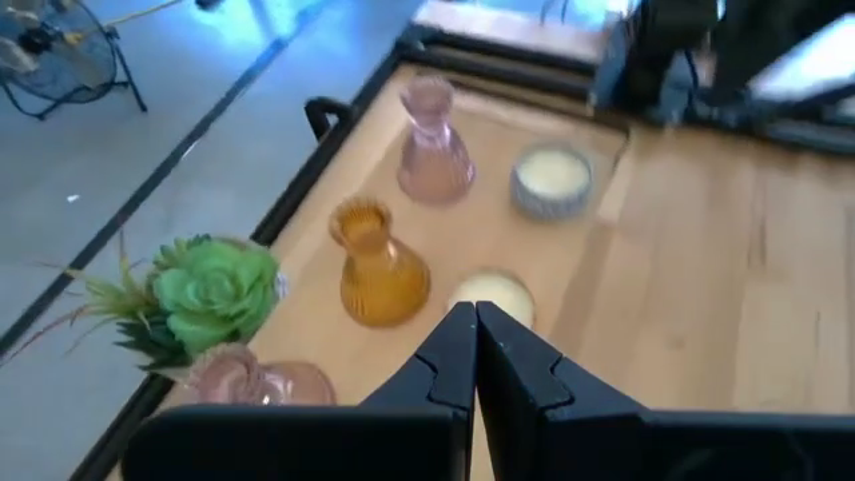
(1) For the low round holder at pixel (553,171), is its width over 0.09 m?
Solution: no
(2) the depth at the amber at pixel (384,273)? (Unit: meters) Number only.
Solution: 0.296
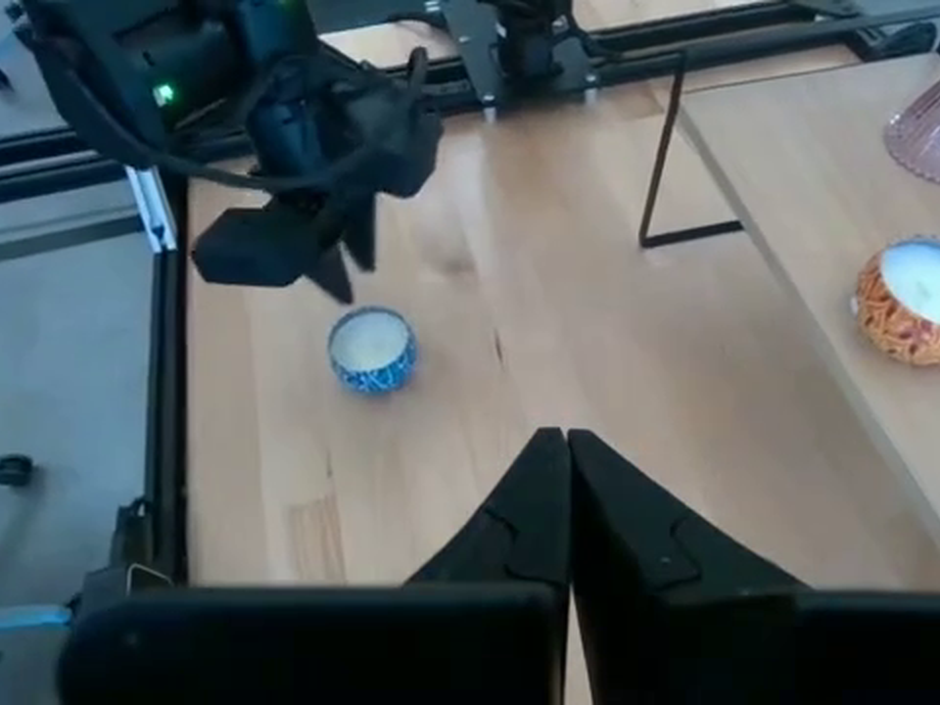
(3) For the blue-patterned holder at pixel (380,380), is its width over 0.027 m?
Solution: yes
(4) the depth at the blue-patterned holder at pixel (380,380)? (Unit: meters) Number only.
Solution: 0.447
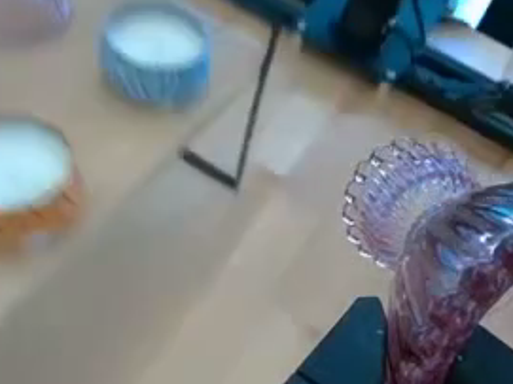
(5) the depth at the low round holder at pixel (156,38)? (Unit: meters) Number only.
Solution: 0.356
